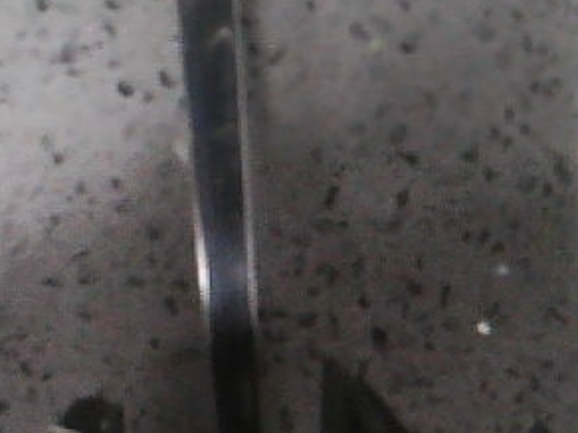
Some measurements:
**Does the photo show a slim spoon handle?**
yes

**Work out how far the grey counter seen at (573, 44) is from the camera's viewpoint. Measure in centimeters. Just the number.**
13.5

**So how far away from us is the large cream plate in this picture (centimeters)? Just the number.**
not in view

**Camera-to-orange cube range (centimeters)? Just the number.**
not in the image

